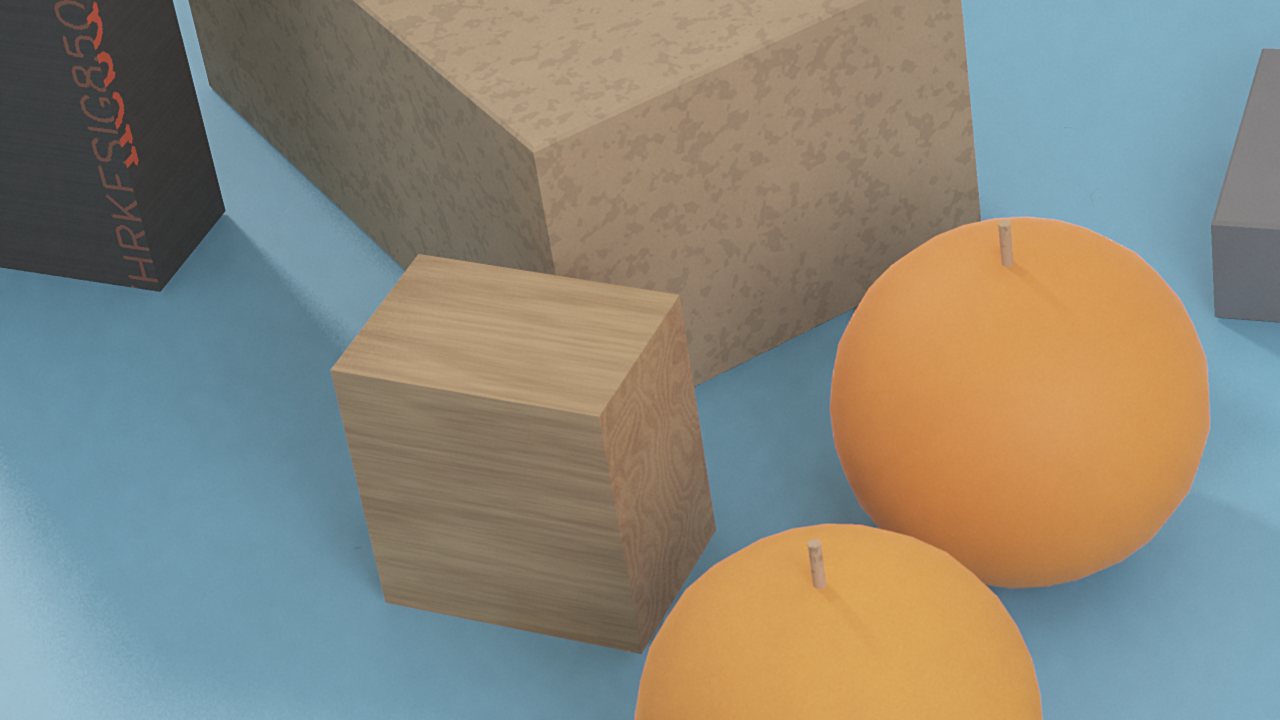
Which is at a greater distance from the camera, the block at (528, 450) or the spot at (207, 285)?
The spot at (207, 285).

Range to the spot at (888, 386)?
About 71.5 centimetres.

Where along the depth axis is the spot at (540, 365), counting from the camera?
About 72.6 centimetres.

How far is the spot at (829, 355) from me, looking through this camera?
About 82.3 centimetres.

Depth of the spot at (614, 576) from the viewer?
About 73.8 centimetres.

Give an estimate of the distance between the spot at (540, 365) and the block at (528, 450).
About 1.8 centimetres.

